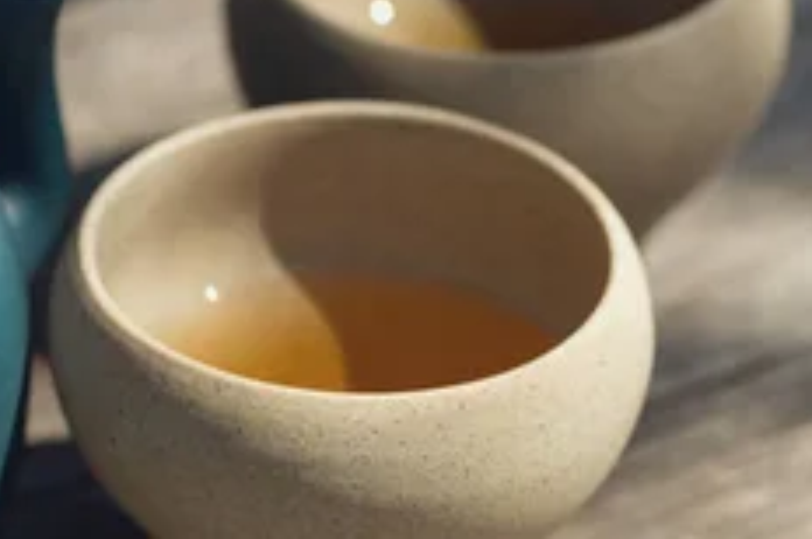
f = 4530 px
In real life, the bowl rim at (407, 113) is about 0.08 metres long.
